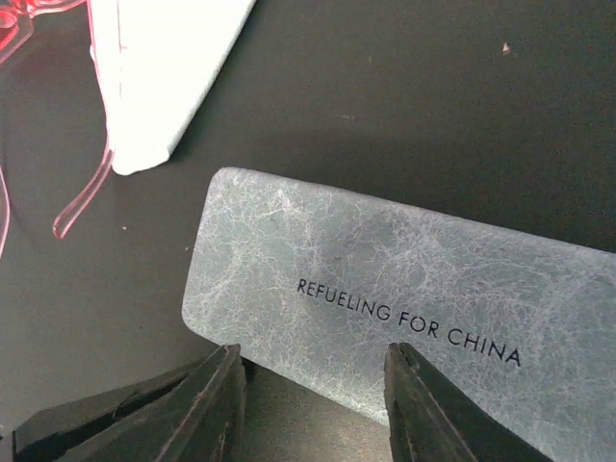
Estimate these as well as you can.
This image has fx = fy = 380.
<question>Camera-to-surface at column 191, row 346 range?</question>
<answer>The depth is 18 cm.</answer>
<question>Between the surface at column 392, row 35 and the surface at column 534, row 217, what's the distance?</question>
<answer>It comes to 9 cm.</answer>
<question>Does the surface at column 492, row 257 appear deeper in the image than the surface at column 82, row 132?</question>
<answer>No.</answer>
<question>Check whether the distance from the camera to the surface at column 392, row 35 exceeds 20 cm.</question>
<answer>No.</answer>
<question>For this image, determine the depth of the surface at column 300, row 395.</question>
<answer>It's 16 cm away.</answer>
